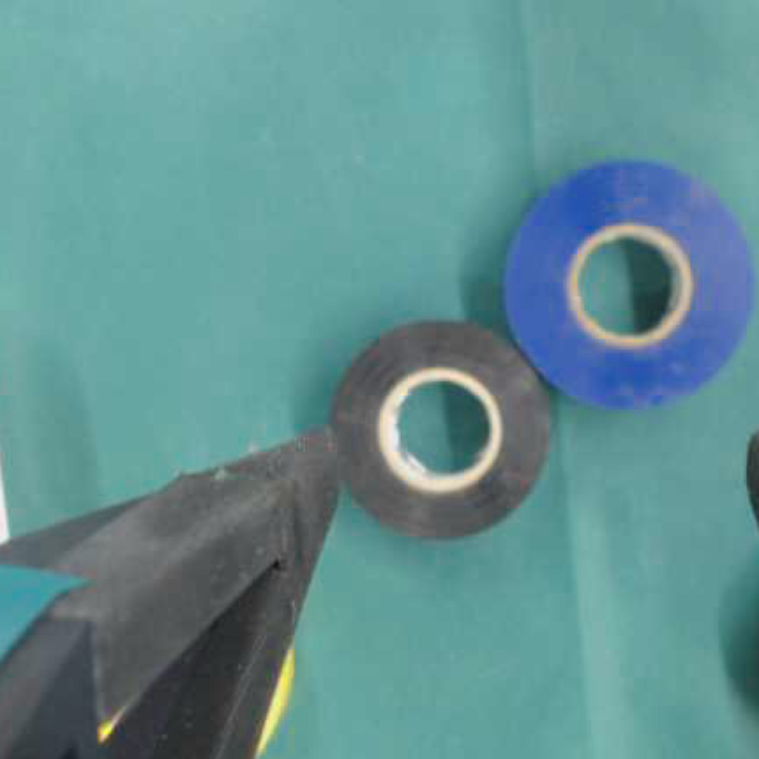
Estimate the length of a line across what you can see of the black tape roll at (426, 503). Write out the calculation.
Physical span ≈ 6.6 cm
Opposite edges: (441, 322), (441, 537)
Span in the image = 537 - 322 = 215 px
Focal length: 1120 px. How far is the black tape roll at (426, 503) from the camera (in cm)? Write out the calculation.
Depth = focal length × physical span / span in the image = 1120 × 6.6 / 215 = 34.4 cm
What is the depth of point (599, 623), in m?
0.368
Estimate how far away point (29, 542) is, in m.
0.111
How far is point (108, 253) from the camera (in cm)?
35.6
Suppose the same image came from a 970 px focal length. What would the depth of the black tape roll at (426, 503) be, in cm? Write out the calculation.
Depth = focal length × physical span / span in the image = 970 × 6.6 / 215 = 29.8 cm
